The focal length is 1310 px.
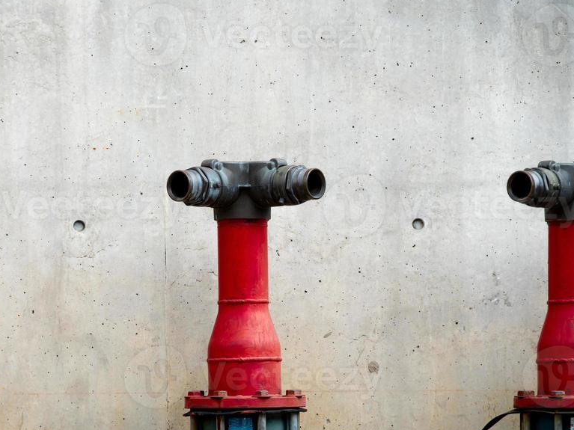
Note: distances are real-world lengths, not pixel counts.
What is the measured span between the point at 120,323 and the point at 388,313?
1770mm

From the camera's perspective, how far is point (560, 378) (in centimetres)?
790

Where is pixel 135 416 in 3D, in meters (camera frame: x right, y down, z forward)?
(-0.99, 1.31, 8.44)

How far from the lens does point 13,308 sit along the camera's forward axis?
8401 mm

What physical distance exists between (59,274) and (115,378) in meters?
0.78

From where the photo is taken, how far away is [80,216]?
27.8 feet

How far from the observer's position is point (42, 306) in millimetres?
8428

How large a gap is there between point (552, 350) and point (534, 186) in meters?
1.01

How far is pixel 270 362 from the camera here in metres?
7.71

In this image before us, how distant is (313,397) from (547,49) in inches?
111

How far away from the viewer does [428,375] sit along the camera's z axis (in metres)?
8.70

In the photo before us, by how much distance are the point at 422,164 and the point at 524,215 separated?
30.8 inches

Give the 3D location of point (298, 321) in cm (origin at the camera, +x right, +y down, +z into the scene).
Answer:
(8, 71, 862)

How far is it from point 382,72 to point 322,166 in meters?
0.75

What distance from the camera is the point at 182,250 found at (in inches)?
337

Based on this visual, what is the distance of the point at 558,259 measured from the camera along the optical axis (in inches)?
316

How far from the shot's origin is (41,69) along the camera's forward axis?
8515 mm

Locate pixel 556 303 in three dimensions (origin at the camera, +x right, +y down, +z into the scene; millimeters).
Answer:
(1626, 535, 8007)
